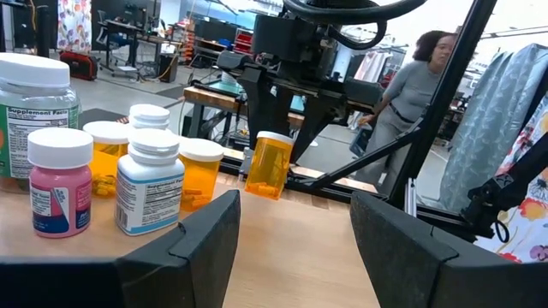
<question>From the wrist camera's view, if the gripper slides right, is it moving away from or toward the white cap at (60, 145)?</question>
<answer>away from</answer>
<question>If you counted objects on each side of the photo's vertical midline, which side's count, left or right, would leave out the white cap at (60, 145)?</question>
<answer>right</answer>
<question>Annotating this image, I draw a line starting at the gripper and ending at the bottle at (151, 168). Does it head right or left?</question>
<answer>left</answer>
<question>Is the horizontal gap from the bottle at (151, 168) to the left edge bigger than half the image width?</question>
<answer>no</answer>
